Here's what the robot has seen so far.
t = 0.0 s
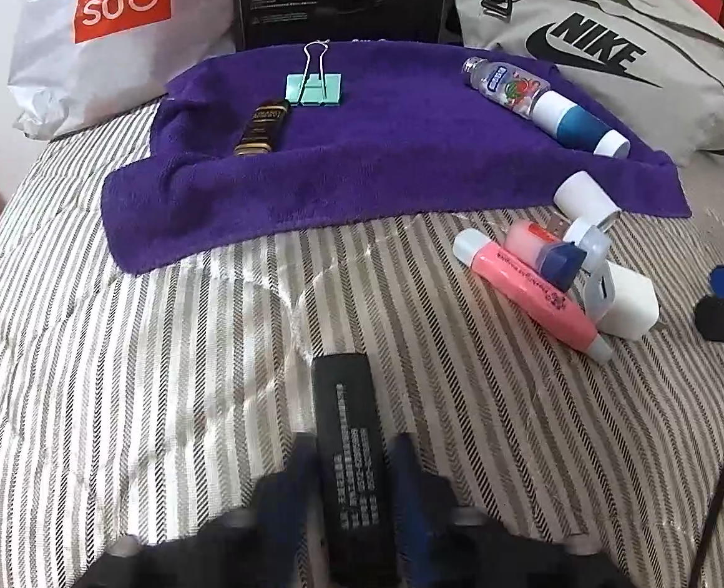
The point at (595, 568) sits 51 mm from the camera.
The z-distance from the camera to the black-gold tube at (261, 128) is 225 mm.
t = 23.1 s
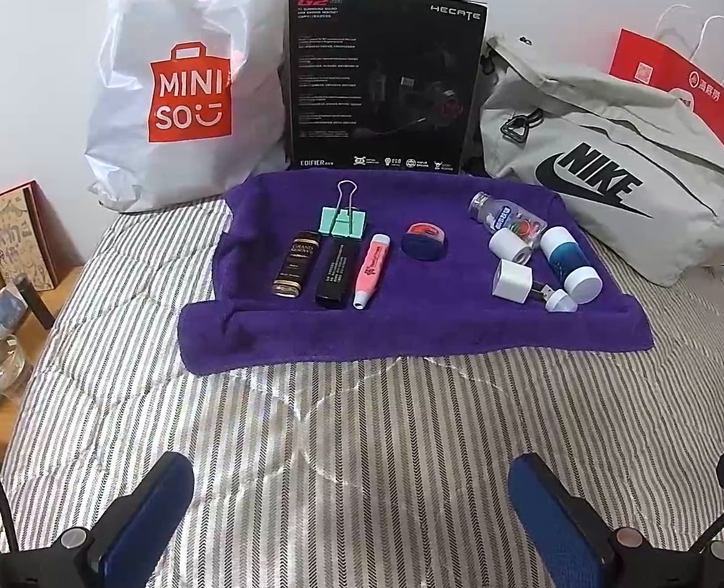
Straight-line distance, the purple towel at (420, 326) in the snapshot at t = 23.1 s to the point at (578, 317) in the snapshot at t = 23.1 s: 128 mm.
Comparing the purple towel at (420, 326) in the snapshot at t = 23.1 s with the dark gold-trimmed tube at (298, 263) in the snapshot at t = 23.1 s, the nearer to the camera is the purple towel.
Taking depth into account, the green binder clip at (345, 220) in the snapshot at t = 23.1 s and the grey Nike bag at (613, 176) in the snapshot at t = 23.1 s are 299 mm apart.
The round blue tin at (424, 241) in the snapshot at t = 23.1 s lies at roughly 337 mm from the camera.
